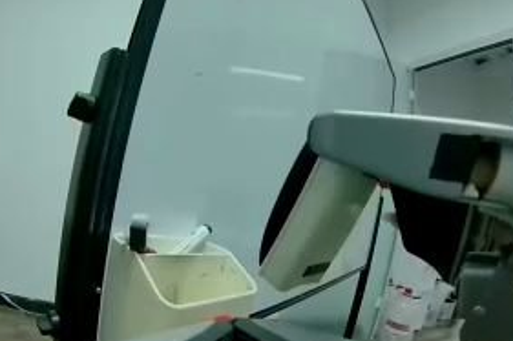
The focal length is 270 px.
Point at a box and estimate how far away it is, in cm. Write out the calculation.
Location: (179, 272)
Edges: (102, 291), (254, 297)
Apparent span = sqrt((254 - 102)^2 + (297 - 291)^2) = 152 px
Physical span: about 14.2 cm
Depth = focal length * physical span / apparent span = 270 * 14.2 / 152 = 25.2 cm
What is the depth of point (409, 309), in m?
1.93
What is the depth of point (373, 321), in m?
2.06
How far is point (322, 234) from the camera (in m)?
0.16
